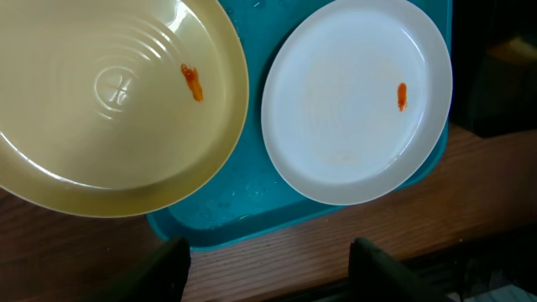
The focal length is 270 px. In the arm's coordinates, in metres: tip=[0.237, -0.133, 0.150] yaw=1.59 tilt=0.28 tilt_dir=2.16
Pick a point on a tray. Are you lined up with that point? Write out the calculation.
Tray: at (226, 218)
Going straight down, the gripper lands at: (228, 141)
Gap right in the image ≈ -0.003 m
Gap up in the image ≈ -0.083 m
Image right, in the arm's axes = (cos(yaw), sin(yaw)) = (cos(1.59), sin(1.59)) = (-0.019, 1.000)
Image up, in the arm's axes = (-sin(yaw), cos(yaw)) = (-1.000, -0.019)
Move = gap right × image right + gap up × image up = -0.003 × (-0.019, 1.000) + (-0.083) × (-1.000, -0.019) = (0.083, -0.001) m
New position = tip + move = (0.237, -0.133) + (0.083, -0.001) = (0.320, -0.134) m
Length of the move = √(0.083² + (-0.001)²) = 0.083 m
Lined up (within 0.02 m)? 0.083 ≥ 0.02, so no
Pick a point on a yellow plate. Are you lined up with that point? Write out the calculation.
Yellow plate: at (109, 109)
Going straight down, the gripper lands at: (228, 141)
Gap right in the image ≈ -0.089 m
Gap up in the image ≈ 0.028 m
Image right, in the arm's axes = (cos(yaw), sin(yaw)) = (cos(1.59), sin(1.59)) = (-0.019, 1.000)
Image up, in the arm's axes = (-sin(yaw), cos(yaw)) = (-1.000, -0.019)
Move = gap right × image right + gap up × image up = -0.089 × (-0.019, 1.000) + 0.028 × (-1.000, -0.019) = (-0.026, -0.090) m
New position = tip + move = (0.237, -0.133) + (-0.026, -0.090) = (0.211, -0.223) m
Length of the move = √((-0.026)² + (-0.090)²) = 0.094 m
Lined up (within 0.02 m)? 0.094 ≥ 0.02, so no
